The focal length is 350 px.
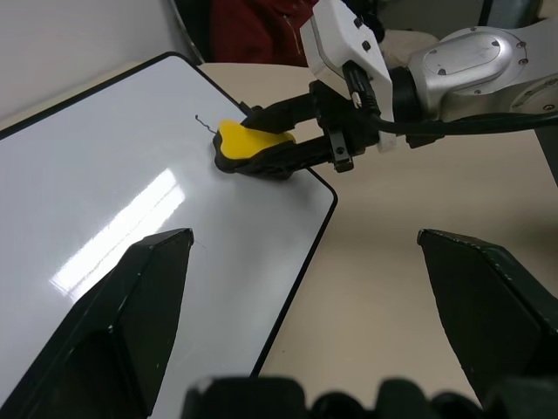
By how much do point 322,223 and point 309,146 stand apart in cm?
8.2

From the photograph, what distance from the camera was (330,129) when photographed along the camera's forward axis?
0.771ft

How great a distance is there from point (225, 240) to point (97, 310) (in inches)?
7.18

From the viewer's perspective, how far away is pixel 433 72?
0.214 metres

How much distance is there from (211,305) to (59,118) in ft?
0.498

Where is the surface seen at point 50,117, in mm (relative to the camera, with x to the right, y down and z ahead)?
(-141, -58, 209)

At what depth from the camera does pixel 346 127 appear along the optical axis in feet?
0.767

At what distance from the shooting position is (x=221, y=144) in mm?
256

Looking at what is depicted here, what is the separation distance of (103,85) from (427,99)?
222 millimetres

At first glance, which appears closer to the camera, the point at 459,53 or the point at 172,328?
the point at 172,328

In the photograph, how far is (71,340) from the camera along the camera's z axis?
5.6 centimetres

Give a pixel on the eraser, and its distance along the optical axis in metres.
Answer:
(244, 144), 0.264 metres

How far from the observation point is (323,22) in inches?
7.03

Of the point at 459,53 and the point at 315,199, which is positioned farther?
the point at 315,199

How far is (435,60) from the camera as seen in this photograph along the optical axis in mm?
215

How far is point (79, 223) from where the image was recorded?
191 mm

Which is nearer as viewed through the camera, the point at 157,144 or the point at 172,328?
the point at 172,328

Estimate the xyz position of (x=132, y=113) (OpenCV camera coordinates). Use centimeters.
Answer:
(-10.6, -7.1, 24.6)
